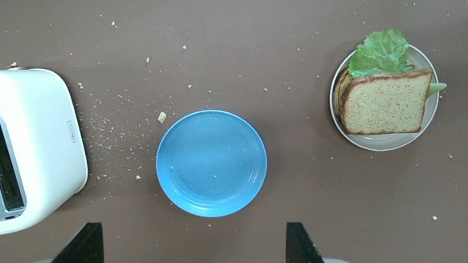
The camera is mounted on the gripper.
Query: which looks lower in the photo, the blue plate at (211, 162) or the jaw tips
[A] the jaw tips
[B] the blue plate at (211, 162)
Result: A
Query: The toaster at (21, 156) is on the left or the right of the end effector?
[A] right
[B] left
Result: B
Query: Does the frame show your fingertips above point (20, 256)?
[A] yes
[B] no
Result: A
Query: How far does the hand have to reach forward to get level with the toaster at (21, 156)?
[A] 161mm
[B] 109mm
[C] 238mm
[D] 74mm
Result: C
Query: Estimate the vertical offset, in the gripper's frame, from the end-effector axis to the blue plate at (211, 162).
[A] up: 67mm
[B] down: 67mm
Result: B
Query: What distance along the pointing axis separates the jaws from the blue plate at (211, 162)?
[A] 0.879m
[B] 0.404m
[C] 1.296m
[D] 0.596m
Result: B
